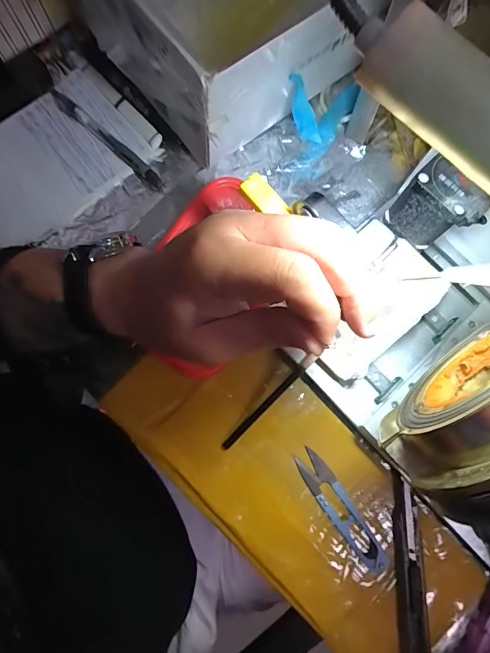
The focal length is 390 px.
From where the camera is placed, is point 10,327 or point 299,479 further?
point 299,479

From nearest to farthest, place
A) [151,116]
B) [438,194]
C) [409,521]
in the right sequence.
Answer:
[438,194], [409,521], [151,116]

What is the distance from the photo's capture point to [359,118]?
0.354 m

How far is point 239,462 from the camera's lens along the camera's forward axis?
313mm

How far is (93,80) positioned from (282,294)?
0.368 metres

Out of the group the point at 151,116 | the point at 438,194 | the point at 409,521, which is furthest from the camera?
the point at 151,116

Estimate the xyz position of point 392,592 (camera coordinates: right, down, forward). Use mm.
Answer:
(115, 206, 300)

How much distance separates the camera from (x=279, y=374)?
0.325m

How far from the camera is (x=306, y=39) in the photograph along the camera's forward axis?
0.290 m

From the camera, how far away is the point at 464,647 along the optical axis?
296mm

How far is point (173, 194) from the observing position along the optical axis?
14.55 inches

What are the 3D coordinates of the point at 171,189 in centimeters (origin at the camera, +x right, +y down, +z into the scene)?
(-7.0, -13.1, 37.0)

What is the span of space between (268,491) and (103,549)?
5.99 inches

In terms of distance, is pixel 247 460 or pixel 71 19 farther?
pixel 71 19

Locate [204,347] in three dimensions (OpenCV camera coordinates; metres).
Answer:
(-0.021, 0.011, 0.197)

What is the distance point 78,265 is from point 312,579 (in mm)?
289

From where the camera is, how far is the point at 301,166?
377mm

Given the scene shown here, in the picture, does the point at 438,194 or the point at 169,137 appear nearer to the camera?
the point at 438,194

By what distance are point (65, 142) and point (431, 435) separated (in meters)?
0.406

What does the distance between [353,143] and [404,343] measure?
0.641 feet

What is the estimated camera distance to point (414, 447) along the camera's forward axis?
0.626 feet

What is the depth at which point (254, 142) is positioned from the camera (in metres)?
0.373

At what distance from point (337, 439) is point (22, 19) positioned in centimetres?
48.4
